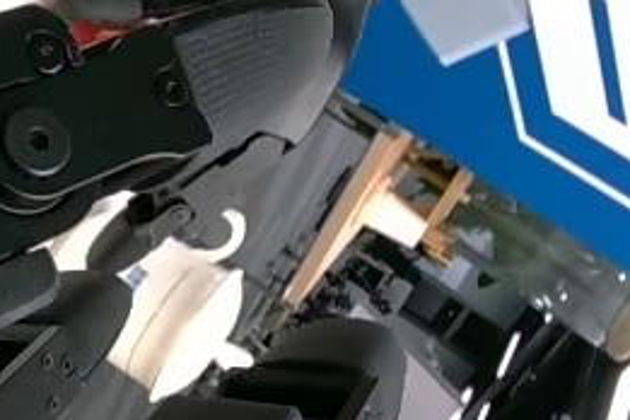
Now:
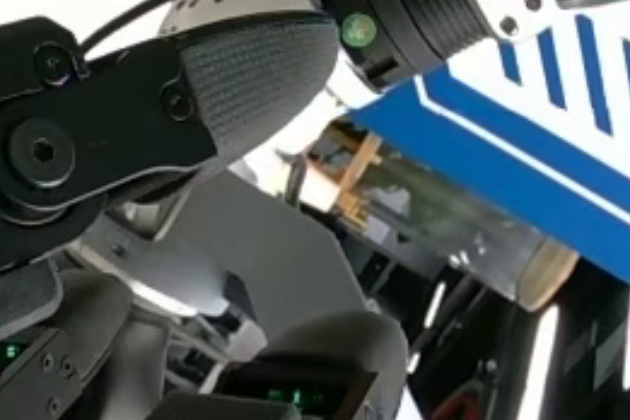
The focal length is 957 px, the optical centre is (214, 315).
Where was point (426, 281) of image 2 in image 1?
[500, 330]
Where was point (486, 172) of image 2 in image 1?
[582, 213]
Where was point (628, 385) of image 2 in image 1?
out of view
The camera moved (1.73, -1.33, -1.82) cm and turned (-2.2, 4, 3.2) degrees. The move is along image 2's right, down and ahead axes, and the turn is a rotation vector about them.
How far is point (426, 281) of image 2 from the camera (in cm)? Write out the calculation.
Match in image 1: (500, 330)
Lens distortion: small
With the camera's turn undone = (500, 330) rotated by (2.2, -4, -3.2) degrees = (428, 279)
Disparity in x = 428 − 426 = 2 px, too small to triangulate
Estimated depth ≈ 630.2 cm
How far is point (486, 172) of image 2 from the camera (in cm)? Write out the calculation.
Match in image 1: (582, 213)
Lens distortion: small
With the camera's turn undone = (582, 213) rotated by (2.2, -4, -3.2) degrees = (502, 160)
Disparity in x = 502 − 486 = 16 px
Pixels from centre = 502 − 214 = 288 px
Depth = (focal length × move right − pixels from centre × move ahead) ÷ disparity = (957 × 1.73 − 288 × (-1.82)) ÷ 16 = (1655.61 − (-524.16)) ÷ 16 = 2179.77 ÷ 16 = 136.2 cm
